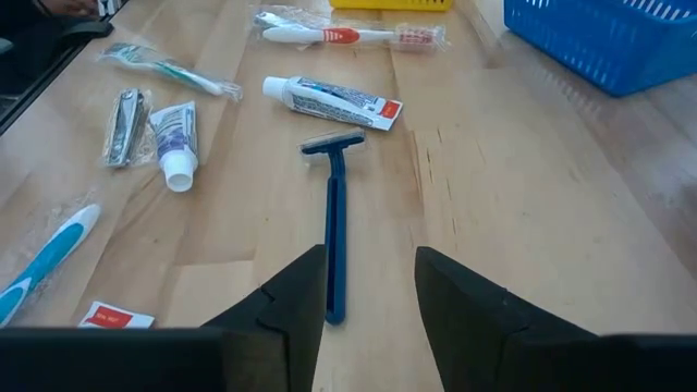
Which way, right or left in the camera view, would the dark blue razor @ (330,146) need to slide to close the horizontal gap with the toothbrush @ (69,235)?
Left
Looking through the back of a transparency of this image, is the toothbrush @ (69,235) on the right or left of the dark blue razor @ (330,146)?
Right
